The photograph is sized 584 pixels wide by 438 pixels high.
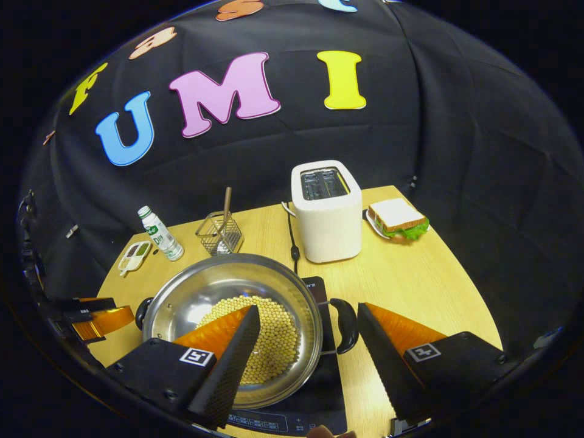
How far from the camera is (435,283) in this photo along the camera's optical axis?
0.930 ft

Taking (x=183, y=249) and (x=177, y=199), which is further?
(x=177, y=199)

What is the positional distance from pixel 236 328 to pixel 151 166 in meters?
0.84

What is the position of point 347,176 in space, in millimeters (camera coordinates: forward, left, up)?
(388, -115, 102)

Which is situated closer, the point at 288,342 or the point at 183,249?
the point at 288,342

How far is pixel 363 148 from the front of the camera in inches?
27.30

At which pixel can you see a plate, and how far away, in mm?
(375, 228), 438 mm

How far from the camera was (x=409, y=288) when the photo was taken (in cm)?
29.9

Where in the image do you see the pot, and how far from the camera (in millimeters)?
[201,292], 300 millimeters

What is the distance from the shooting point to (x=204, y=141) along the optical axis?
0.62 m

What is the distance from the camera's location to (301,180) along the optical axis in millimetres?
424

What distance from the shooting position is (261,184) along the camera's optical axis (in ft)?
2.48

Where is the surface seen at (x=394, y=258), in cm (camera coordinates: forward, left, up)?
(36.9, -21.7, -9.5)

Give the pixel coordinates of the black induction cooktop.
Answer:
[311,410]

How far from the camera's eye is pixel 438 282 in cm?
28.3

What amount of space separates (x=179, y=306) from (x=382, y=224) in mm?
455

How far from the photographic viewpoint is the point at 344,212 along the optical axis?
0.32m

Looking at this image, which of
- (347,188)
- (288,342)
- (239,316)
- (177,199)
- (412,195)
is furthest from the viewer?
(412,195)

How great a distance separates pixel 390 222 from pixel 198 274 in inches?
15.65

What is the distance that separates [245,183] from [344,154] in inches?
15.97
